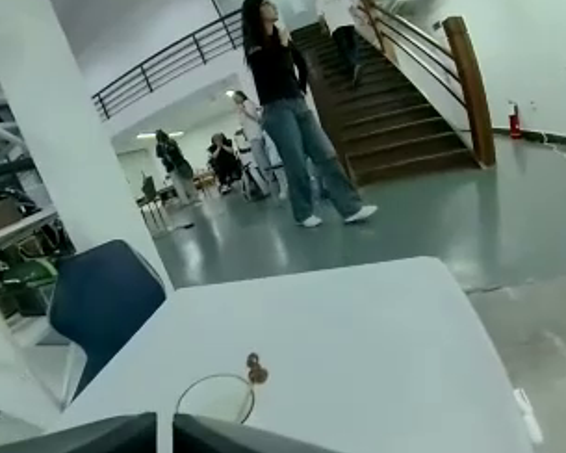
farther from camera: the cup at (216, 398) than the spot at (251, 229)? Nope.
What is the depth value of the spot at (82, 91)? Roughly is fine. Roughly 3 ft.
Depth estimate for the spot at (84, 418), please. Roughly is fine. Roughly 1 ft.
